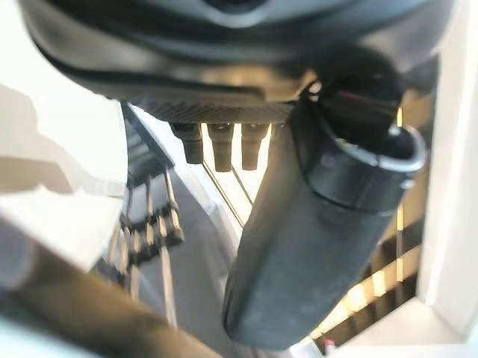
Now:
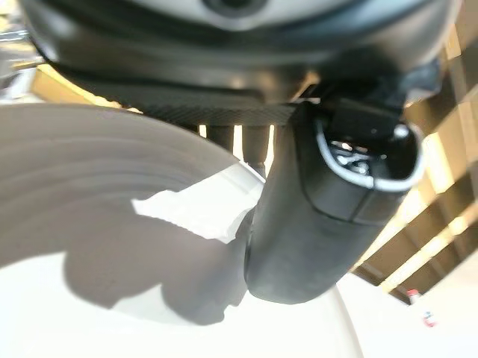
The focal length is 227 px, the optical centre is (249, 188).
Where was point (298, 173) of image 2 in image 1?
on the gripper
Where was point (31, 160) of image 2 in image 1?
out of view
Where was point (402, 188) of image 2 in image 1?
on the gripper
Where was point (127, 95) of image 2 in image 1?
on the gripper
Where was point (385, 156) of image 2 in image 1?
on the gripper
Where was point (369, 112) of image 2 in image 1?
on the gripper
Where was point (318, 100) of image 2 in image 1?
on the gripper
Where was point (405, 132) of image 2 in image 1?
on the gripper
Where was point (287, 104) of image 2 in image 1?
on the gripper
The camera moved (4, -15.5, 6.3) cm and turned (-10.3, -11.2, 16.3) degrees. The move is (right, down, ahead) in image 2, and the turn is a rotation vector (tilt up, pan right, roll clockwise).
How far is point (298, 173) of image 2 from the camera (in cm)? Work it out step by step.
In image 1: it moves with the camera, so can't triangulate
Depth by eye ~ 5.1 cm
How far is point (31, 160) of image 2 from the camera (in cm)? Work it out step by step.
In image 1: out of view, so can't triangulate
Depth by eye ~ 7.2 cm
